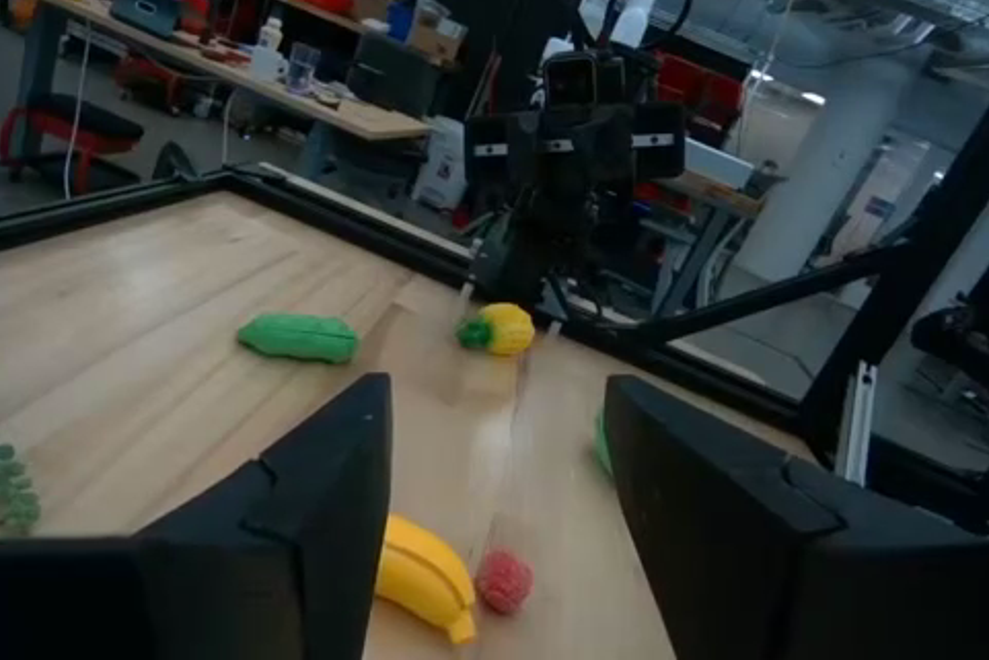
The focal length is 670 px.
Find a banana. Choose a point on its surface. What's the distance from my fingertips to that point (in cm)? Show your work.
Where the fingertips would meet: pixel (502, 413), depth: about 11.0 cm
Banana: pixel (420, 568), depth: about 30.6 cm
Forward = object depth - fingertip depth = 30.6 - 11.0 = 19.6 cm
Right of the fingertips: about -1.9 cm
Down from the fingertips: about 10.6 cm
Distance = sqrt(forward^2 + right^2 + down^2) = sqrt(19.6^2 + (-1.9)^2 + 10.6^2) = 22.4 cm
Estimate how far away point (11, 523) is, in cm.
27.6
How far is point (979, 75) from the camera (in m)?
4.421
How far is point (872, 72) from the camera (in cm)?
455.1
